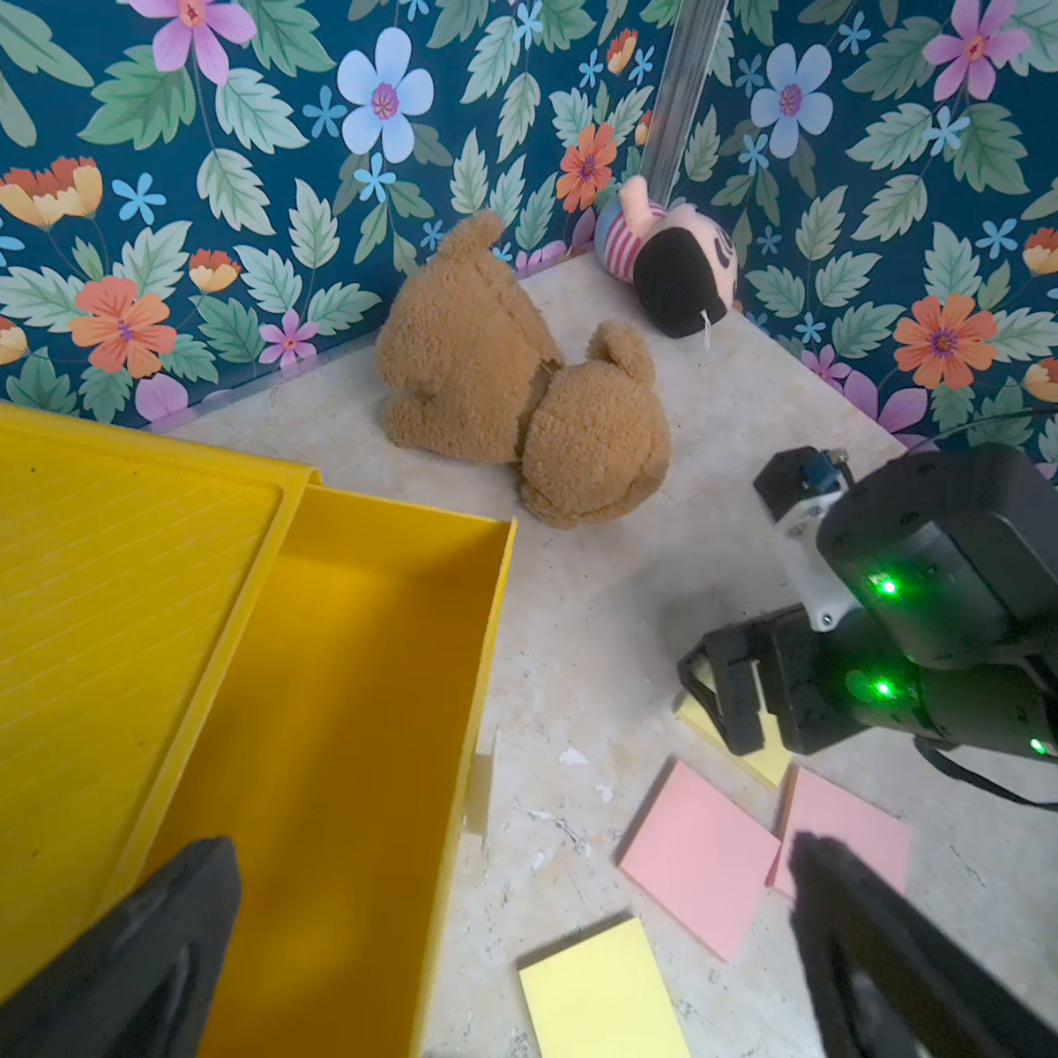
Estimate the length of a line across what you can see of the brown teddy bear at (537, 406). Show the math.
Real size ≈ 22.8 cm
Opposite edges: (400, 292), (645, 497)
Size in pixels = sqrt((645 - 400)^2 + (497 - 292)^2) = 319 px
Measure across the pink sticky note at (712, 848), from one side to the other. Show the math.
Real size ≈ 7.9 cm
Opposite edges: (664, 908), (743, 811)
Size in pixels = sqrt((743 - 664)^2 + (908 - 811)^2) = 125 px
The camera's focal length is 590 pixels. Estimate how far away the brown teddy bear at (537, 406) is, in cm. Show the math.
Depth = focal length * real size / size in pixels = 590 * 22.8 / 319 = 42.2 cm
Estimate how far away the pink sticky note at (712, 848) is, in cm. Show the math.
Depth = focal length * real size / size in pixels = 590 * 7.9 / 125 = 37.3 cm
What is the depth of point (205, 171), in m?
0.437
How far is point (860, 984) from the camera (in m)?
0.081
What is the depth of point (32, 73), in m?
0.349
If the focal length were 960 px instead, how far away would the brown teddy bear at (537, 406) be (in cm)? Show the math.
Depth = focal length * real size / size in pixels = 960 * 22.8 / 319 = 68.6 cm
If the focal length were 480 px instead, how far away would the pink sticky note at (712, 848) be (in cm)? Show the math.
Depth = focal length * real size / size in pixels = 480 * 7.9 / 125 = 30.3 cm
